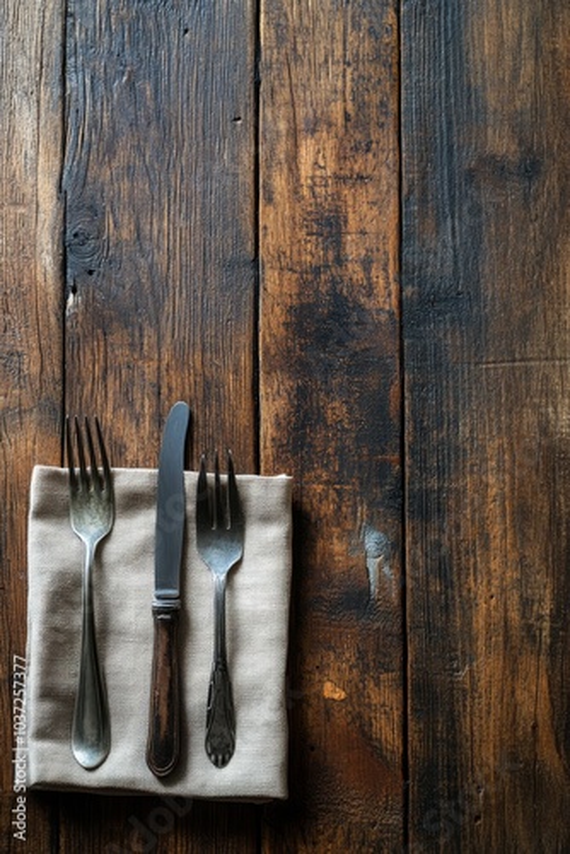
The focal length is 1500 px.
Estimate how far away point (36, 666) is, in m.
0.52
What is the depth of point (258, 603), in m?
0.52
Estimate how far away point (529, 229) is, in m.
0.54
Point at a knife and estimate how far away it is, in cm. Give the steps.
Location: (168, 596)
Edge pixels: (161, 774), (174, 405)
Apparent size = sqrt((174 - 161)^2 + (774 - 405)^2) = 369 px
Real size: about 12.7 cm
Depth = focal length * real size / apparent size = 1500 * 12.7 / 369 = 51.6 cm
